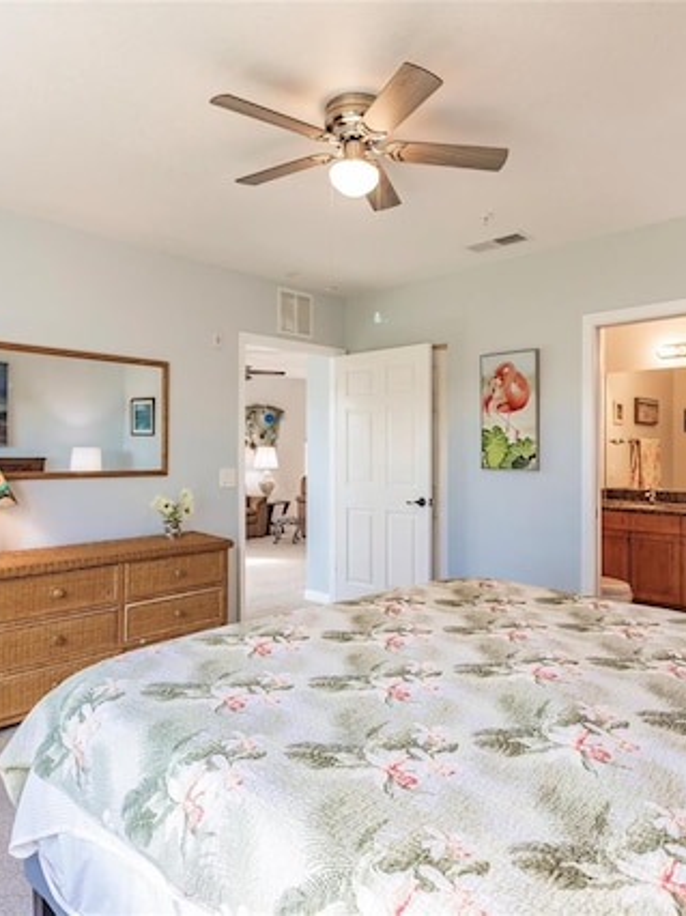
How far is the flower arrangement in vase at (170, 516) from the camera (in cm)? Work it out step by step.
Opposite edges: (161, 496), (178, 536)
Real size ~ 26.2 cm
Apparent size = sqrt((178 - 161)**2 + (536 - 496)**2) = 43 px
Focal length ~ 640 px
Depth = focal length * real size / apparent size = 640 * 26.2 / 43 = 390.0 cm
